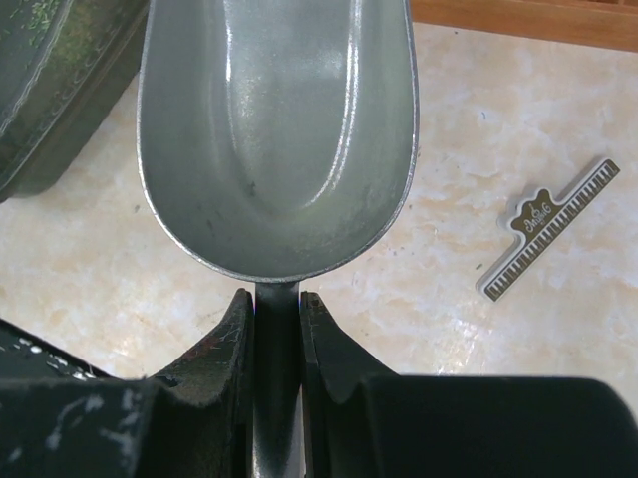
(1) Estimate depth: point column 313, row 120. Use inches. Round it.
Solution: approximately 6 in
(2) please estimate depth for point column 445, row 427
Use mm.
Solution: approximately 32 mm
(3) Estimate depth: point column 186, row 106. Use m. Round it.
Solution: approximately 0.14 m
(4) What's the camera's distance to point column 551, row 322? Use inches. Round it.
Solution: approximately 14 in
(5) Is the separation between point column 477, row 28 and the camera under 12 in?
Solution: no
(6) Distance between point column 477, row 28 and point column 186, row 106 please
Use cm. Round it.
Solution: approximately 33 cm
